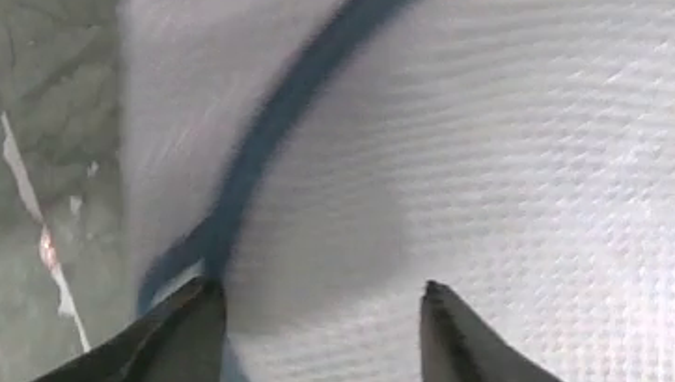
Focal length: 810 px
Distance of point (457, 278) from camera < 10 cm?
no

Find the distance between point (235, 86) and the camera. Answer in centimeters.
14.5 cm

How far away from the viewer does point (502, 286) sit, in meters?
0.170 m

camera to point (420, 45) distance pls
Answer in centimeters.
14.0 cm

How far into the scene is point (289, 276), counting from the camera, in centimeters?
15.7 cm

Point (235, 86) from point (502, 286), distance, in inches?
2.8 in

